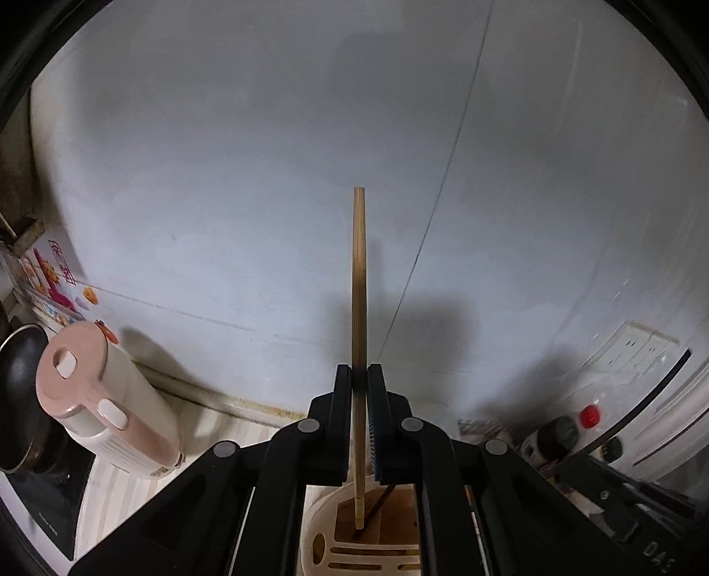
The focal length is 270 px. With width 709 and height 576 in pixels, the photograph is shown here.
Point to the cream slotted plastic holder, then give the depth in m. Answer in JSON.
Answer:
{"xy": [319, 532], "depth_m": 0.153}

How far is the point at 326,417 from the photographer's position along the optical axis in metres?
0.09

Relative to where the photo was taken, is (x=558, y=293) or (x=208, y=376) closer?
(x=558, y=293)

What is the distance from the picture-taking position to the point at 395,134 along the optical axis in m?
0.12

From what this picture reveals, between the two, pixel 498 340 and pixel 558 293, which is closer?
pixel 558 293

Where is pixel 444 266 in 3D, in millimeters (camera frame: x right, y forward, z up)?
(60, 178, 24)

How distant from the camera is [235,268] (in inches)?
7.71

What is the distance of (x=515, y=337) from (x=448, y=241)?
0.13 meters

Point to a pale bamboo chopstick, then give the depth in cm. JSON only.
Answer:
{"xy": [359, 284], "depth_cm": 11.5}

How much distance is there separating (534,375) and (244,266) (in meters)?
0.33

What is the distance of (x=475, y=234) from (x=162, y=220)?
23.0 cm

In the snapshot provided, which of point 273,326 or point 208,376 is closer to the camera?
point 273,326

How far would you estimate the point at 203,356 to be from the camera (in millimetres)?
299

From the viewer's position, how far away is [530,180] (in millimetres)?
126

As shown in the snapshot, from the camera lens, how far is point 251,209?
0.16m

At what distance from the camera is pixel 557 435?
274 mm

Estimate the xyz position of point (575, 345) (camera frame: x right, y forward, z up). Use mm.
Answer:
(240, 224, -48)

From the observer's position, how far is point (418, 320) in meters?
0.22

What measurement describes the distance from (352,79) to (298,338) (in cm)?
21.3
